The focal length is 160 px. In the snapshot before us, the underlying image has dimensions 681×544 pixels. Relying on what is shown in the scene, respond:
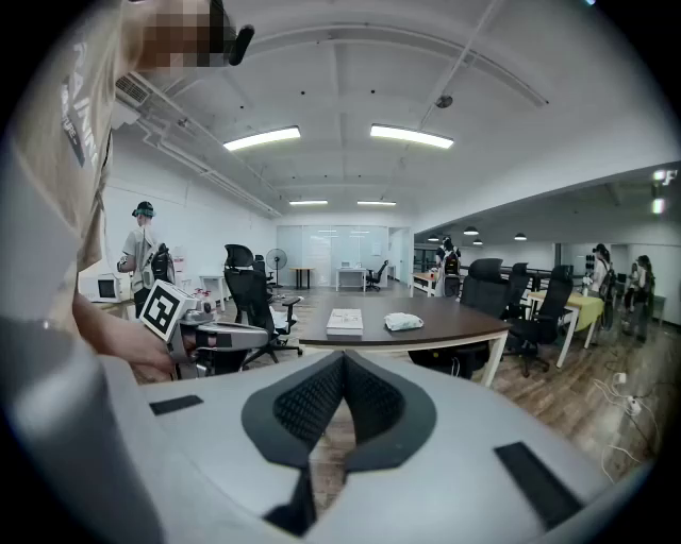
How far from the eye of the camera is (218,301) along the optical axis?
315.5cm

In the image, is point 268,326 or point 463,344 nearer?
point 463,344

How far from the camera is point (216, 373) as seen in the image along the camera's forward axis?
0.642 feet

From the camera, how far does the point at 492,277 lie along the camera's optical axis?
922mm

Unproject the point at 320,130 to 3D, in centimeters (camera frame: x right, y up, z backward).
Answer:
(-49.4, 300.1, -266.6)

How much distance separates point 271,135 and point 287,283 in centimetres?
485.4

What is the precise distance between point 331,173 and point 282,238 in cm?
297.8

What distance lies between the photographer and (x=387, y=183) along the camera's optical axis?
4.667 meters

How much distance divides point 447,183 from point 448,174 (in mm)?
222

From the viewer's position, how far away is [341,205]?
5.760 metres

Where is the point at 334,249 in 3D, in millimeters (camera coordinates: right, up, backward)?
(-367, 925, -5880)

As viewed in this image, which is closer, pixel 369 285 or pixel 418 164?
pixel 418 164

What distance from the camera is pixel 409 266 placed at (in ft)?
19.028

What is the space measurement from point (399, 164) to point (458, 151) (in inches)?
60.33

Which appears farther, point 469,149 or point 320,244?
point 320,244

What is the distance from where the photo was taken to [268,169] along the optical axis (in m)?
3.990

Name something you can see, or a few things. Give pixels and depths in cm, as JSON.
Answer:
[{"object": "pack", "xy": [402, 320], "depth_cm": 77.9}]

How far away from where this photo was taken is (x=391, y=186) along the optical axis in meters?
4.726
